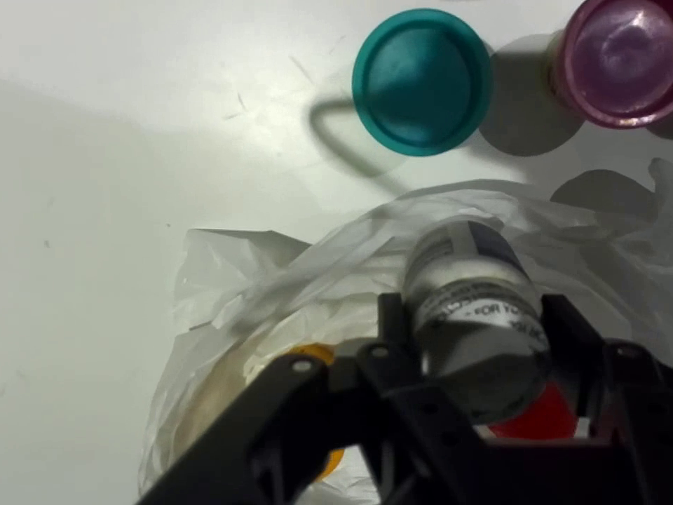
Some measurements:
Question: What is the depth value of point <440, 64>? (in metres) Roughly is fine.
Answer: 0.19 m

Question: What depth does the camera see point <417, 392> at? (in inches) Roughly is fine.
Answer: 4 in

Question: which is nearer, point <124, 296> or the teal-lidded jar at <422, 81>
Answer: the teal-lidded jar at <422, 81>

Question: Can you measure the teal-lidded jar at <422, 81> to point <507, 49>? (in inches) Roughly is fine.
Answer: 3 in

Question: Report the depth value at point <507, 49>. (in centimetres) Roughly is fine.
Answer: 23 cm

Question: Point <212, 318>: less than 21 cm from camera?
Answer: no

